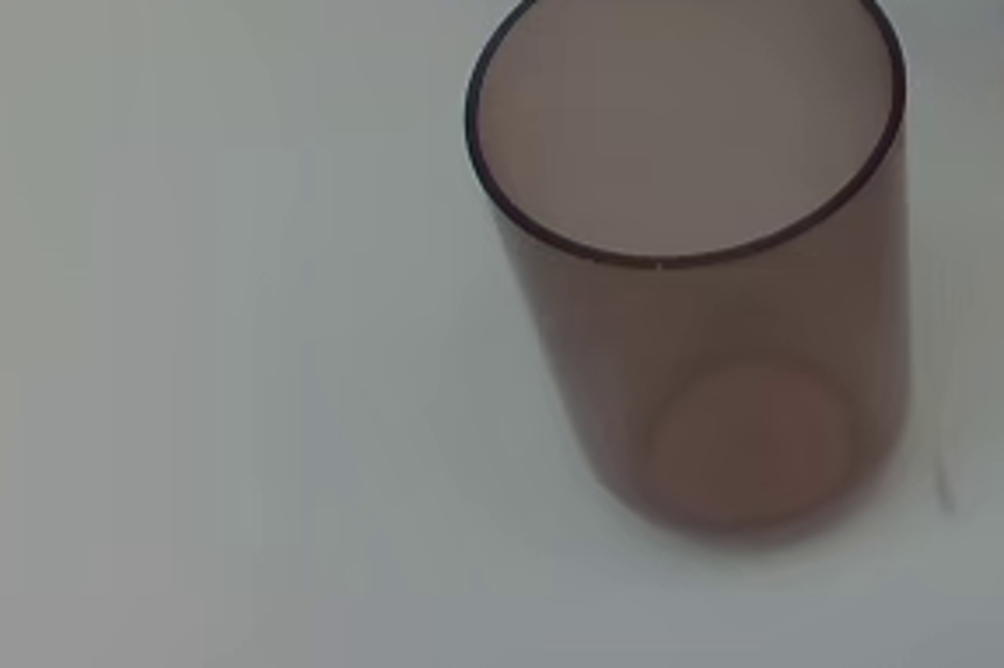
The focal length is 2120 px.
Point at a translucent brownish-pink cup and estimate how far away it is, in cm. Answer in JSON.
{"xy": [687, 103], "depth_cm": 38.2}
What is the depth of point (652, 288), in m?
0.33
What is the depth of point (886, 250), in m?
0.35
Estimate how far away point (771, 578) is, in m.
0.41
